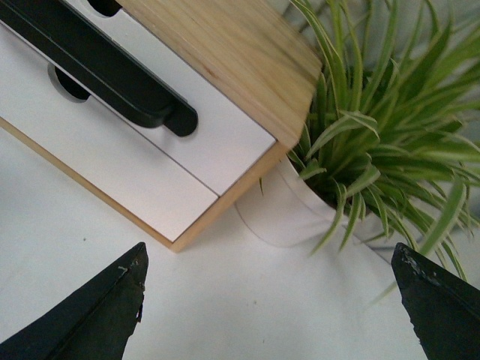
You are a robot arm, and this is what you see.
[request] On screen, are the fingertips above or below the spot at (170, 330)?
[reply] The fingertips appear above the spot at (170, 330) in the photo.
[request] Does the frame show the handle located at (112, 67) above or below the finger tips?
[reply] In the frame, the handle located at (112, 67) is above the finger tips.
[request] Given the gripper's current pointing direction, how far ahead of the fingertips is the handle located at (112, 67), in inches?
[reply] Approx. 5.8 in.
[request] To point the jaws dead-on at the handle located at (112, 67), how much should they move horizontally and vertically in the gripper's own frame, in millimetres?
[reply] Move 99 mm left and 35 mm up.
